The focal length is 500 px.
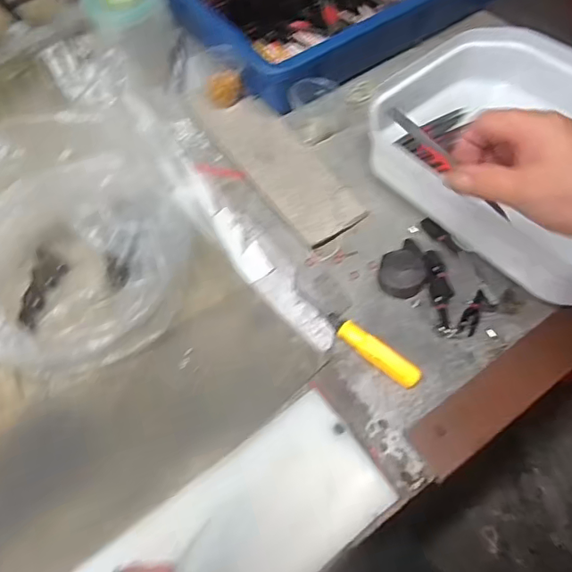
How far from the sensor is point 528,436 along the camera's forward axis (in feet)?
3.302

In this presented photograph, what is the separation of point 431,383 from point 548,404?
0.759 meters

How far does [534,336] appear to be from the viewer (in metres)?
0.426

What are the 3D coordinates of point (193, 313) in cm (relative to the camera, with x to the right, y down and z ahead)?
(-8.1, 2.4, 43.0)

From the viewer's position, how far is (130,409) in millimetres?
395

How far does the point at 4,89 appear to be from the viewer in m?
0.579

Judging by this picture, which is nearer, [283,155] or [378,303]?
[378,303]

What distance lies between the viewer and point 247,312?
0.434 metres

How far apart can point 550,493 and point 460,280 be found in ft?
2.375

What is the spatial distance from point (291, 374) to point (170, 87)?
1.201 feet

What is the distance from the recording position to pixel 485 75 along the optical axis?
524 mm

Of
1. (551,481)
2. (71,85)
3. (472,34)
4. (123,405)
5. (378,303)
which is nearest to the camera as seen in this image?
(123,405)

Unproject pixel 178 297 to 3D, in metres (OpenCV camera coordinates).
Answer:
(-0.096, 0.010, 0.437)

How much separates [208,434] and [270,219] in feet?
0.673

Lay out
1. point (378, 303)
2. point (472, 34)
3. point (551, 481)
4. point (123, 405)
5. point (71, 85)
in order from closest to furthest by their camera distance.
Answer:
point (123, 405) < point (378, 303) < point (472, 34) < point (71, 85) < point (551, 481)

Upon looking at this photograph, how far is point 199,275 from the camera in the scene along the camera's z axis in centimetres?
45.0

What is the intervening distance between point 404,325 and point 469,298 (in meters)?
0.059

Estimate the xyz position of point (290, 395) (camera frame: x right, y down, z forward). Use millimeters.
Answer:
(2, 85, 400)

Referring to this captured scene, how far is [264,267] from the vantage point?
0.455 m

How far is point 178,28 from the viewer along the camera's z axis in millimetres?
585

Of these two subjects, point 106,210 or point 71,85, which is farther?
point 71,85

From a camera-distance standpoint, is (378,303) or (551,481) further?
(551,481)

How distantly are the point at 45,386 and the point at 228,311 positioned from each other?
0.531 ft
